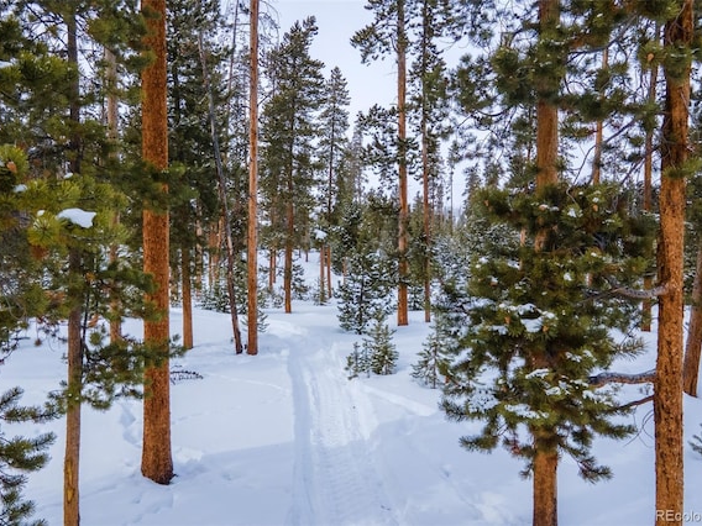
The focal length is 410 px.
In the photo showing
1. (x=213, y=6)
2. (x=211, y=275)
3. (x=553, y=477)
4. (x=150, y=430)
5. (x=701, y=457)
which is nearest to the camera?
(x=553, y=477)

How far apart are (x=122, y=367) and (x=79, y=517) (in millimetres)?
1952

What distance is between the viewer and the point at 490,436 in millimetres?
4345

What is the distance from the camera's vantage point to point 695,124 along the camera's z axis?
7508 millimetres

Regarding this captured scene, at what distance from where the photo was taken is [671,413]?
156 inches

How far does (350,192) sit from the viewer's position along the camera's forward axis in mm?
29088

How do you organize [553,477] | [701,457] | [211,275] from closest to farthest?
[553,477] → [701,457] → [211,275]

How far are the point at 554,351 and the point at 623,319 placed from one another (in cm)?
106

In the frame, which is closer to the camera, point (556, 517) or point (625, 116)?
point (625, 116)

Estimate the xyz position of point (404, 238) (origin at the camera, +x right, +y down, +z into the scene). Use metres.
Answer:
(2.12, -0.96, 16.21)

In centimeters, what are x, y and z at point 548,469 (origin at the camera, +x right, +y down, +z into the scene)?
(227, 239, 476)

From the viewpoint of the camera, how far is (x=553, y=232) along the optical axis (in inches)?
170

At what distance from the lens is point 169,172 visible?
4.64m

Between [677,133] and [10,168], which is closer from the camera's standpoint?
[10,168]

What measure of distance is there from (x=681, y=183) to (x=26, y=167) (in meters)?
5.11

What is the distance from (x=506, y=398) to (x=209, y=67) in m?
12.4

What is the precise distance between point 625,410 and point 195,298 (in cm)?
3096

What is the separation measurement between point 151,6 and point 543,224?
18.2ft

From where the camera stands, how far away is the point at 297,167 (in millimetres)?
20477

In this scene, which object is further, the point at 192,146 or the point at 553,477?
the point at 192,146

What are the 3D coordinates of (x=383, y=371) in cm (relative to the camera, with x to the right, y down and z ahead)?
(89, 299, 1126)

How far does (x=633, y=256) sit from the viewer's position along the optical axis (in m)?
4.29

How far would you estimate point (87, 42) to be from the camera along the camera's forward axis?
4637 millimetres
